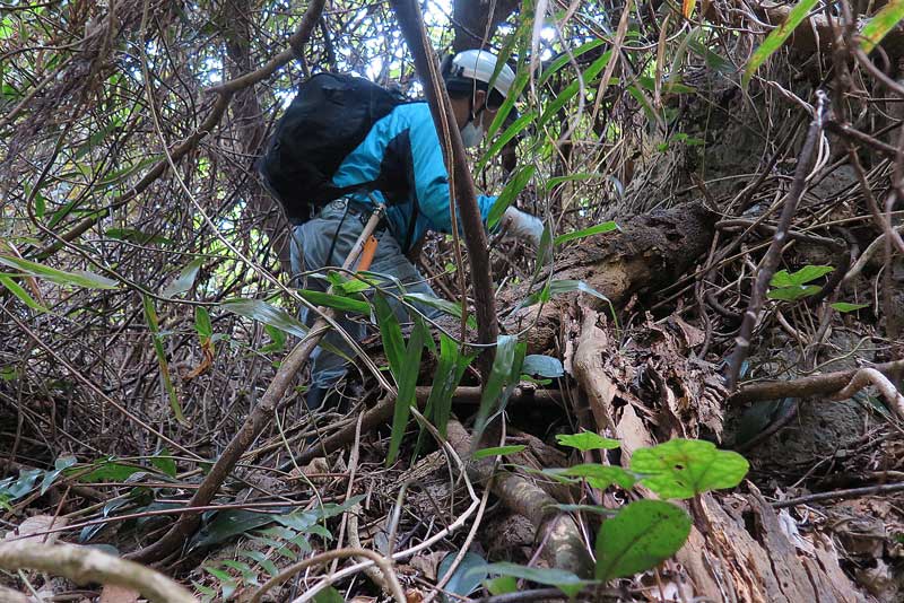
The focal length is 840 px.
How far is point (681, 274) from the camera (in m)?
2.602
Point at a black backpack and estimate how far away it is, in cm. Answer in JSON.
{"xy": [321, 140], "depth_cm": 290.4}
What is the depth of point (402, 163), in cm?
294.2
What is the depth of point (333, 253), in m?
2.980
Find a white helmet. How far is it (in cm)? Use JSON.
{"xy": [481, 69], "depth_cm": 316.1}
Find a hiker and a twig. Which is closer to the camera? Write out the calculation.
Hiker: at (403, 195), depth ≈ 303.0 cm
Twig: at (251, 424), depth ≈ 187.9 cm
Comparison: 187.9 < 303.0
Answer: twig
